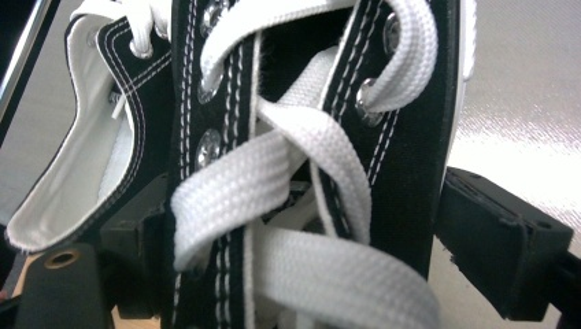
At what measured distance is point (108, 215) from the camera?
117 millimetres

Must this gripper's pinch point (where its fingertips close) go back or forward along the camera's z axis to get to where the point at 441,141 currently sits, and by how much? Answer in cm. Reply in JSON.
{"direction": "back", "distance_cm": 4.3}

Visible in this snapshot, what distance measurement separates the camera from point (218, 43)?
6.0 centimetres

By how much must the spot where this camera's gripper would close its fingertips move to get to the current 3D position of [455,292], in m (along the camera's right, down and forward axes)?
(0.068, 0.053, 0.025)

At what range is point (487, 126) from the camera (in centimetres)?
15.1

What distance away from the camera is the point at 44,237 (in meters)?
0.12

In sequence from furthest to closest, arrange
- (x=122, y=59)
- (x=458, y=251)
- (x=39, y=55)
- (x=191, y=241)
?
1. (x=39, y=55)
2. (x=122, y=59)
3. (x=458, y=251)
4. (x=191, y=241)

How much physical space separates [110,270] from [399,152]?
0.225 feet

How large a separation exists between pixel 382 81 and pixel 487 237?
0.147 feet

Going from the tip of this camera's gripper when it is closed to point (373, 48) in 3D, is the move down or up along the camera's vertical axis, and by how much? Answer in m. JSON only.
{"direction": "up", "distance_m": 0.031}

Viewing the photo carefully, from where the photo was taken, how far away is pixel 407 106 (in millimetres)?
68

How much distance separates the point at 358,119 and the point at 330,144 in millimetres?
11

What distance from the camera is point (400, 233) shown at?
0.07 m

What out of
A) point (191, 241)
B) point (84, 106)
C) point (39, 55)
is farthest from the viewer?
point (39, 55)

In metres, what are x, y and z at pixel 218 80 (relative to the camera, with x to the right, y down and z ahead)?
(-0.015, -0.017, 0.062)

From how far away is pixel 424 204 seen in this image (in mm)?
74

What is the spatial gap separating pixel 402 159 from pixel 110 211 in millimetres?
110

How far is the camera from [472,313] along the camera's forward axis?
136mm

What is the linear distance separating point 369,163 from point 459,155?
108 millimetres

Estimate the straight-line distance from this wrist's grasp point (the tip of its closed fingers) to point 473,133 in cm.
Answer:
9.7

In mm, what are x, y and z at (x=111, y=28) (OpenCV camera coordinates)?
(-78, -60, 129)

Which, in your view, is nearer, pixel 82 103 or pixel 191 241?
pixel 191 241

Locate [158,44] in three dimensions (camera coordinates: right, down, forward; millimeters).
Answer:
(-62, -56, 140)

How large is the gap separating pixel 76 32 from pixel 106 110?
0.141ft

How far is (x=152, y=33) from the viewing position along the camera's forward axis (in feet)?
0.46

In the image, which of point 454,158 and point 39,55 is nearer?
point 454,158
